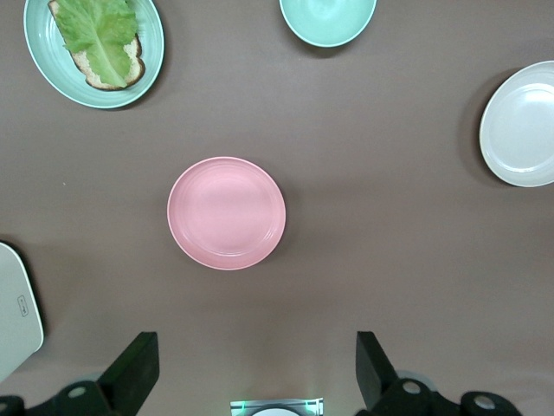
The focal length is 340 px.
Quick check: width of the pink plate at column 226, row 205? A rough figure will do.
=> 20 cm
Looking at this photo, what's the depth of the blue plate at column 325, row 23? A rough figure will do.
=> 49 cm
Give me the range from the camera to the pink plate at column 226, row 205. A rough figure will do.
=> 58 cm
